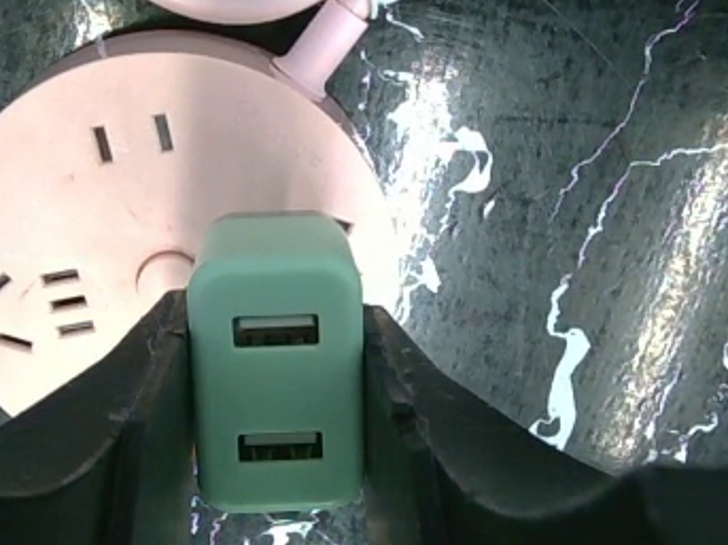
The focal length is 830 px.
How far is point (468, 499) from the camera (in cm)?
6.8
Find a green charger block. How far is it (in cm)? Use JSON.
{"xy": [276, 367], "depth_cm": 12.4}
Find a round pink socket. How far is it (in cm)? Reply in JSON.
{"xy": [37, 230], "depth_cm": 17.0}
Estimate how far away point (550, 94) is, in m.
0.20
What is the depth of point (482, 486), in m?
0.07
